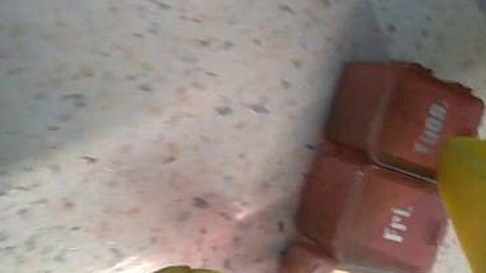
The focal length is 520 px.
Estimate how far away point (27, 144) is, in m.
0.122
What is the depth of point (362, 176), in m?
0.139
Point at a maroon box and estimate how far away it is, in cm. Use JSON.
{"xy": [395, 112], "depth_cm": 13.9}
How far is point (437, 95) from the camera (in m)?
0.143
